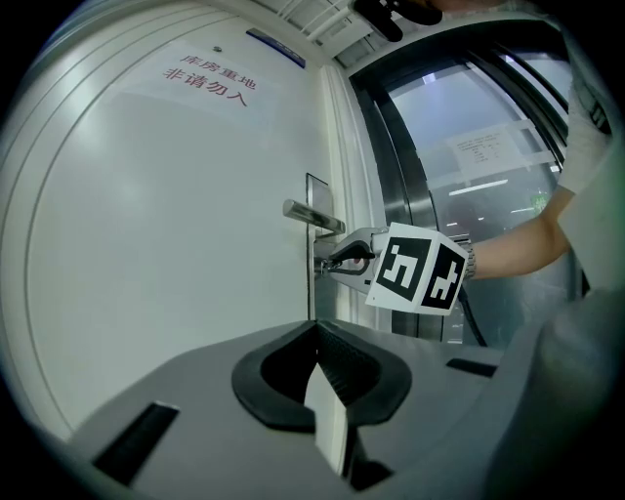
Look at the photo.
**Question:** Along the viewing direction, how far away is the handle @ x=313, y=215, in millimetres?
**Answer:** 201 millimetres

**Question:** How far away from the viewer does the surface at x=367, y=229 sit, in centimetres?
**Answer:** 21.1 centimetres

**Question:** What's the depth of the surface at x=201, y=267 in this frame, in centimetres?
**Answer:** 15.5 centimetres

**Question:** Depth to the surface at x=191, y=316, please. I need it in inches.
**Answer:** 5.4 inches

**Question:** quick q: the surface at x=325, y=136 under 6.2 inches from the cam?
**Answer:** no

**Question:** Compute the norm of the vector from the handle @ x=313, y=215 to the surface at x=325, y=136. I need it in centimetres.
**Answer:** 33.6 centimetres

